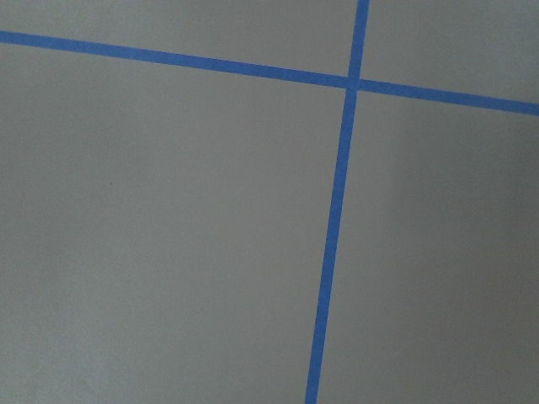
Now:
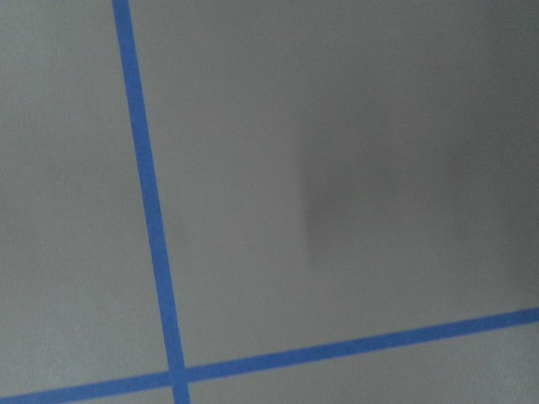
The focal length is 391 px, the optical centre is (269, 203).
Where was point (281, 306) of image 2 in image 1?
out of view
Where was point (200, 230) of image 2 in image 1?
out of view
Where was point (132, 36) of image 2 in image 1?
[322, 322]
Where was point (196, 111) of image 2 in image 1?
[350, 383]
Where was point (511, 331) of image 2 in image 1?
out of view
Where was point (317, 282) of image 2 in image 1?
out of view
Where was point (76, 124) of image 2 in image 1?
[266, 371]
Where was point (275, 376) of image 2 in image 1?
out of view
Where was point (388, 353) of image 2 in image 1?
out of view
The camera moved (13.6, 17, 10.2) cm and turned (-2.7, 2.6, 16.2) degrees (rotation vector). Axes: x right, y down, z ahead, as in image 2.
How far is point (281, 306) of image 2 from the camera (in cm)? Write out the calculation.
Match in image 1: out of view, so can't triangulate
Depth by eye ≈ 25.0 cm
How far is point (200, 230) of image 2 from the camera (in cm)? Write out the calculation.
Match in image 1: out of view, so can't triangulate
Depth by eye ≈ 24.3 cm
